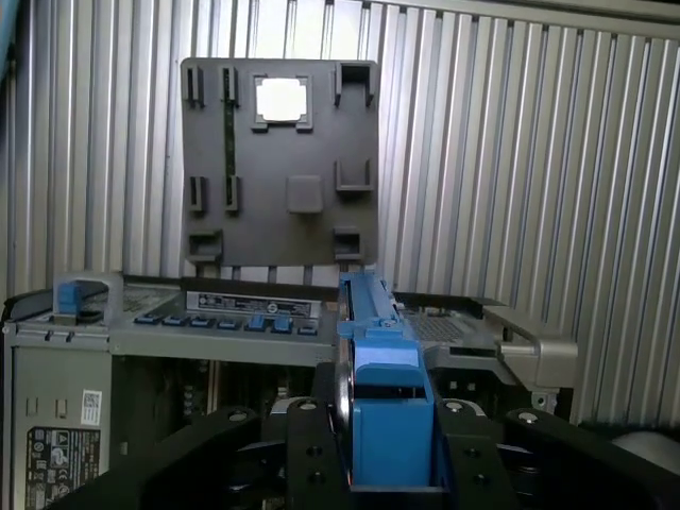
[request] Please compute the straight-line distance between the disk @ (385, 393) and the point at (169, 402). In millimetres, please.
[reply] Roughly 370 mm
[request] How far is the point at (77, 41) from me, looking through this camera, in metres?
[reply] Roughly 0.430 m
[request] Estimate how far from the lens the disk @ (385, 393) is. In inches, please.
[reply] Roughly 4.7 in
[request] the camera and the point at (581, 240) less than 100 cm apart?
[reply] Yep
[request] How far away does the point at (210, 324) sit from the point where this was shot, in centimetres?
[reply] Roughly 31.9 cm
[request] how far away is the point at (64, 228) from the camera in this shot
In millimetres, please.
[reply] Roughly 446 mm
